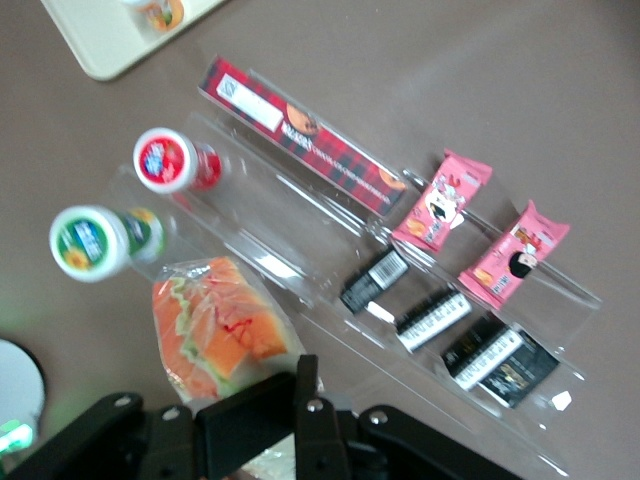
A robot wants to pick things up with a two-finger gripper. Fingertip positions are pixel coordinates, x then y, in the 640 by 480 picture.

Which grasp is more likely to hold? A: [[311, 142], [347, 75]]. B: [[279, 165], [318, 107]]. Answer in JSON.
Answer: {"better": "B", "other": "finger_hits_object"}

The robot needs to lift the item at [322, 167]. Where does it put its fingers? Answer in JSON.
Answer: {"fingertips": [[287, 166], [322, 114]]}

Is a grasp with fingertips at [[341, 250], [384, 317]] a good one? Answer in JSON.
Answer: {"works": true}

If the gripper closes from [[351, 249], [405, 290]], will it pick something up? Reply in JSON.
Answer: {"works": true}

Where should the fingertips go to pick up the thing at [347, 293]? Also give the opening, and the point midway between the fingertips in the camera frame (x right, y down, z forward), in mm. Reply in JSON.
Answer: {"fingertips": [[355, 256], [390, 294]], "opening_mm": 53, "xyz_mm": [50, 36, 392]}

